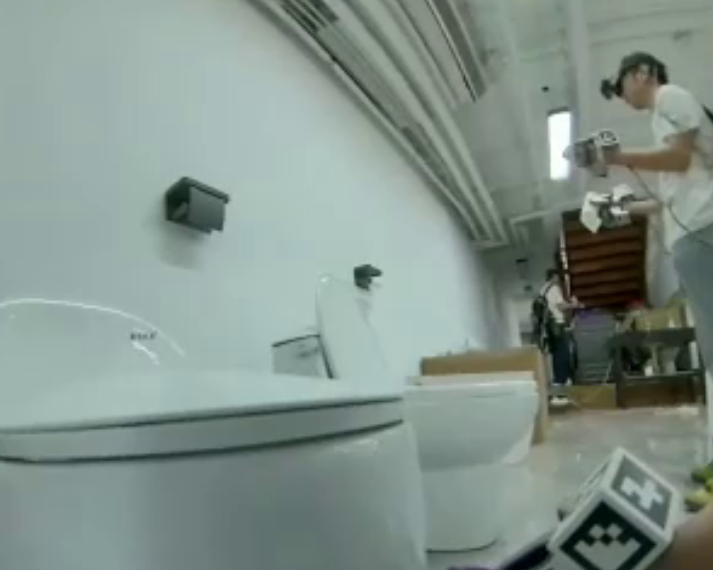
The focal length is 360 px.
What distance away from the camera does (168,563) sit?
0.428 feet

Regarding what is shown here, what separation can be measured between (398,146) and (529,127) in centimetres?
130.3

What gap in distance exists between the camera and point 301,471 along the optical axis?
171 millimetres

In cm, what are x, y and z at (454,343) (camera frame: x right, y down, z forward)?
(98.6, 54.8, 363.0)

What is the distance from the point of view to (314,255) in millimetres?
1753

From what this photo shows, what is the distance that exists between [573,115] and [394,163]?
73.07 inches

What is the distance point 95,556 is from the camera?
0.415 feet

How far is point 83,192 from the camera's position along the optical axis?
86.5 centimetres

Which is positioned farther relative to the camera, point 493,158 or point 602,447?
point 493,158

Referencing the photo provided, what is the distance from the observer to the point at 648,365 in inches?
150.26

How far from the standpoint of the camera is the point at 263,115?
5.542 feet

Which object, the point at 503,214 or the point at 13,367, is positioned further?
the point at 503,214

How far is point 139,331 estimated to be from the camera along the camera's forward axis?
591mm

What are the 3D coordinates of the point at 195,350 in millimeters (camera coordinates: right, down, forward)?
(-487, 179, 1038)

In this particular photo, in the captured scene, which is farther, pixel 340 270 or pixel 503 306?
pixel 503 306

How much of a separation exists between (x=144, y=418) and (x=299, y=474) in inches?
3.35

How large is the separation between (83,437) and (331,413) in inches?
5.33
